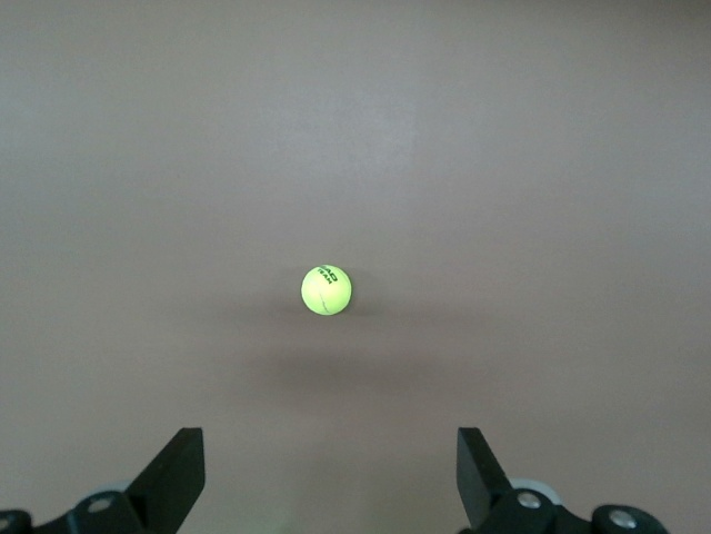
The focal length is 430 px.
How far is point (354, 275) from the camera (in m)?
0.602
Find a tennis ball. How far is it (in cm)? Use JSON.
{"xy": [327, 284], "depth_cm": 55.0}
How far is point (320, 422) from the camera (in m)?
0.633
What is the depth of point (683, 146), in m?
0.570
